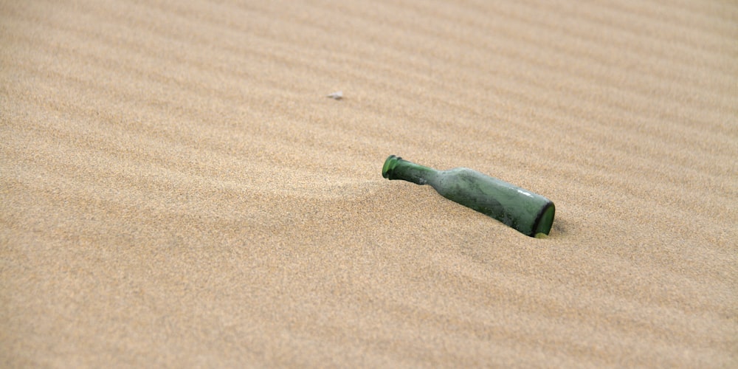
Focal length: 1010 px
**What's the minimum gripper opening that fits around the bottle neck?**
2 centimetres

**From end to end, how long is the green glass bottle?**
21 centimetres

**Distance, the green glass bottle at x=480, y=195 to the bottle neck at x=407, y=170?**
11 centimetres

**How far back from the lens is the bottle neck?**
126 centimetres

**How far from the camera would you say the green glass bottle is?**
121 centimetres

